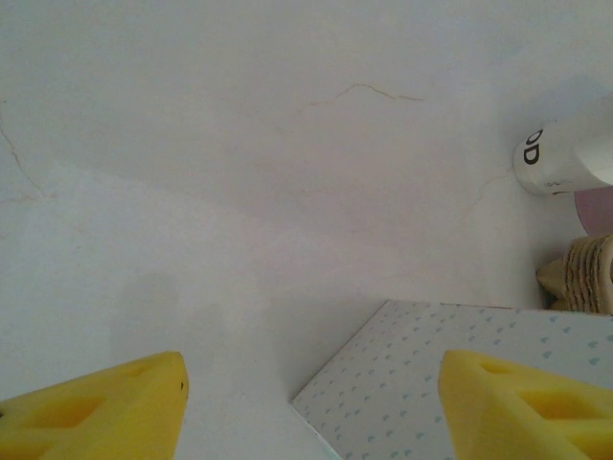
Depth estimate for the spot at pixel (403,180), please.
Answer: 32.6 centimeters
Check which of the spot at pixel (268,276) and the spot at pixel (166,377) is farther from the camera.
Answer: the spot at pixel (268,276)
Is the spot at pixel (150,211) nearer than 11 centimeters to the camera or not? Return a boolean.
Answer: false
Please report the distance between the lens and the spot at pixel (388,59).
Answer: 34.1 centimeters
distance from the spot at pixel (357,142) to the spot at pixel (150,211)?
Answer: 17.1 centimeters
Less than 19 centimeters from the camera: is that where the spot at pixel (366,81) is? Return a boolean.
Answer: false
